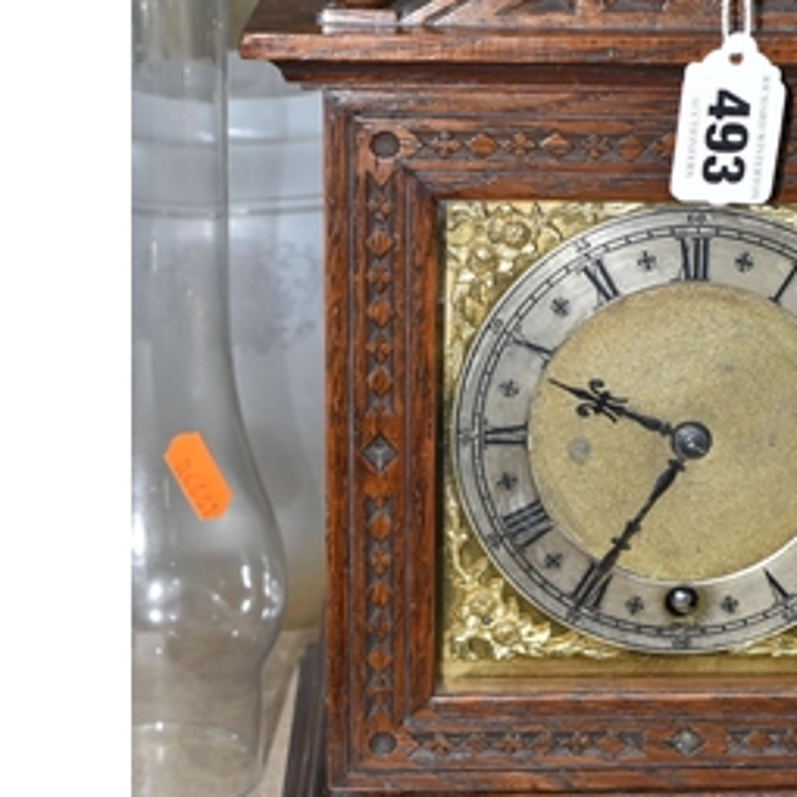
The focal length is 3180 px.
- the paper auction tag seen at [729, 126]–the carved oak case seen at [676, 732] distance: 19 centimetres
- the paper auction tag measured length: 5 centimetres
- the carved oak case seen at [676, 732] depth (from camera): 95 centimetres
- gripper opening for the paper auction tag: 3 centimetres
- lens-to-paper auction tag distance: 90 centimetres
